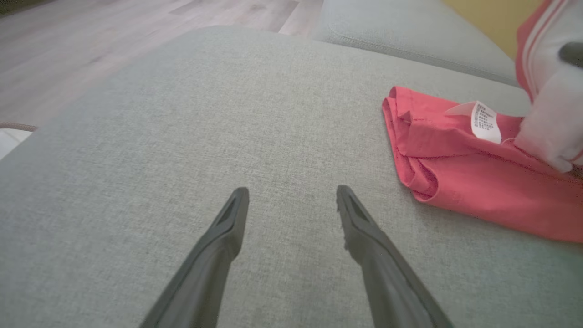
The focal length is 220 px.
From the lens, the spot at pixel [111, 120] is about 192 mm away.
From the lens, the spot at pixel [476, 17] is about 829 mm away.
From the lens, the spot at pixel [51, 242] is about 130 mm away.
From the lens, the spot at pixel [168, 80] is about 237 mm away.
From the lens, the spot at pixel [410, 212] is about 159 mm away.
